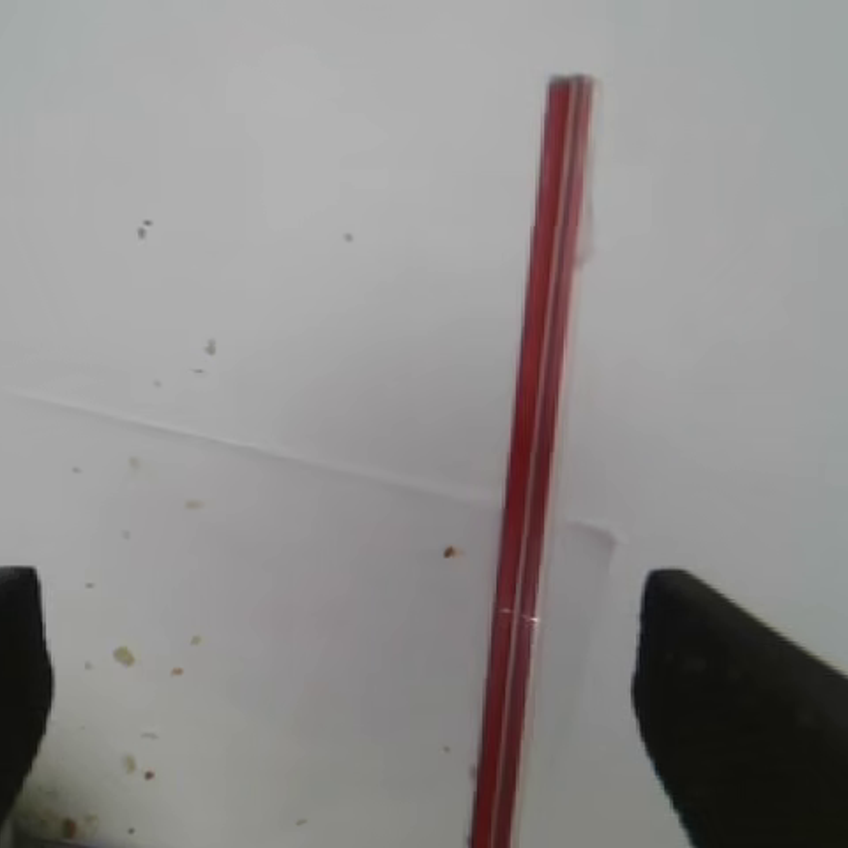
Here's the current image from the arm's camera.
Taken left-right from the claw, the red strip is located 5.4 centimetres to the right.
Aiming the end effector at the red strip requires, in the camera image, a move up.
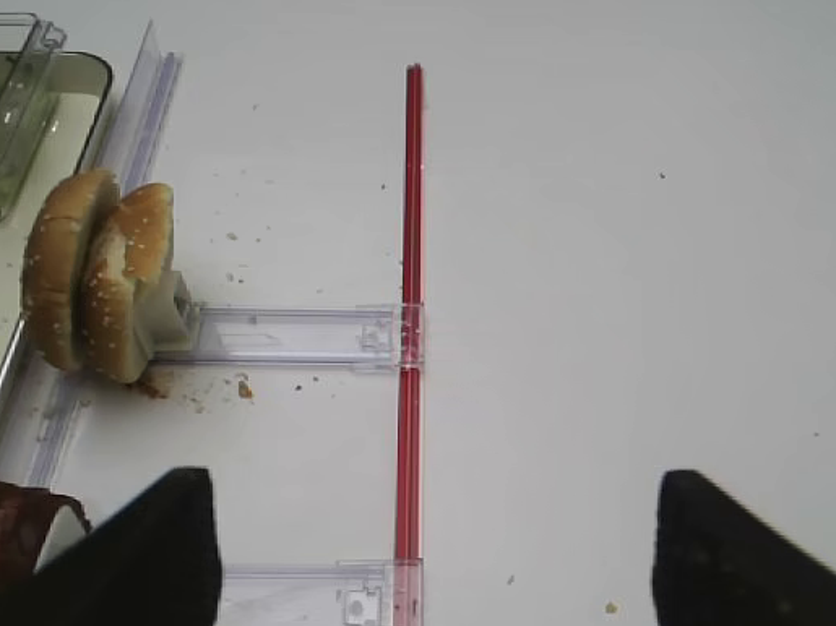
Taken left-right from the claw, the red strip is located 1.2 centimetres to the left.
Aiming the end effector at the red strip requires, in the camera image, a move down.
